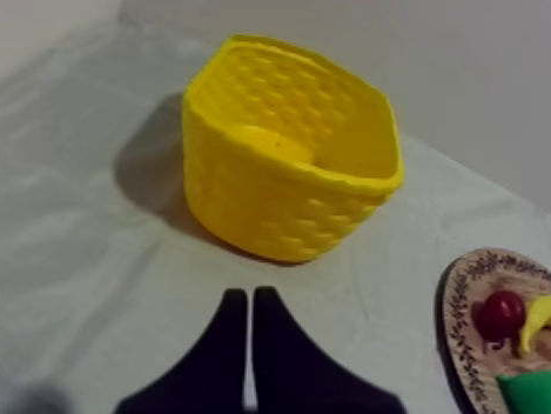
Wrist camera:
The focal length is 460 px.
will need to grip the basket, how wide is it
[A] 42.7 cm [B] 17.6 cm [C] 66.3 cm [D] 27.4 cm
B
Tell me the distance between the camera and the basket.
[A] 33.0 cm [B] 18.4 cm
A
